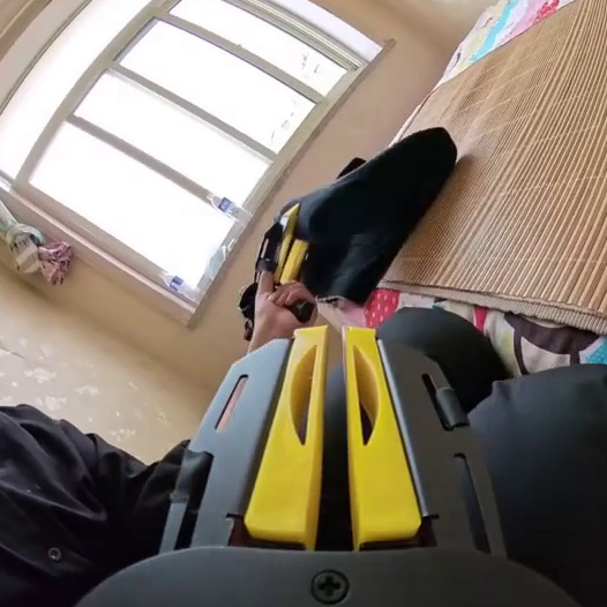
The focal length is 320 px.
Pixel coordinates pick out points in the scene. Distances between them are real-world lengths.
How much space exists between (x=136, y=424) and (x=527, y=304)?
4.275ft

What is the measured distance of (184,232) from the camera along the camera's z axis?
1.82m

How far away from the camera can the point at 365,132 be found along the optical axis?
5.439 ft

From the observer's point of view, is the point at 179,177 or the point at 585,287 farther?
the point at 179,177

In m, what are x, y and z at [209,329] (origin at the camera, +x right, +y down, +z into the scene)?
(-0.516, 0.135, 1.728)

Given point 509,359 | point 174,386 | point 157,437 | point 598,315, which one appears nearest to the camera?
point 598,315

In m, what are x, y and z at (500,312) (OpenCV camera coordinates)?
(0.185, 0.005, 0.270)

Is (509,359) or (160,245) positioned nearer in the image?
(509,359)

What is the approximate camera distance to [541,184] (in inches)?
11.79

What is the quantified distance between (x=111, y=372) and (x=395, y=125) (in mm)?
1945

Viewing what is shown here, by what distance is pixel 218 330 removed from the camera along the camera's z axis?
1.73 m

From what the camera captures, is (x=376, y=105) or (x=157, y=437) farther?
(x=376, y=105)

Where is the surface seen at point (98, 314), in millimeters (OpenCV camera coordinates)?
(-1143, 36, 1610)

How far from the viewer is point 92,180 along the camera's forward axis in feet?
5.60

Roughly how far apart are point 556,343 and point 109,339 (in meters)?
1.85

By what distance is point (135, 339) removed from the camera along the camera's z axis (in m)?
1.67

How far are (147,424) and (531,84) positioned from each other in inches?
61.61

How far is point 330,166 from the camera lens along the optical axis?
1.67 meters

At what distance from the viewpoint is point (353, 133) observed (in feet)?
5.43

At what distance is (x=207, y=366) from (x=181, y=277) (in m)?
0.52

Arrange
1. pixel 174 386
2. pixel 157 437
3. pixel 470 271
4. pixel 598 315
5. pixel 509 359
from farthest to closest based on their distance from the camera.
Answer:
pixel 174 386 > pixel 157 437 > pixel 470 271 > pixel 509 359 > pixel 598 315

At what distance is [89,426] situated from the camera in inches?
36.69

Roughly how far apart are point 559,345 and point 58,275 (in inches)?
76.49
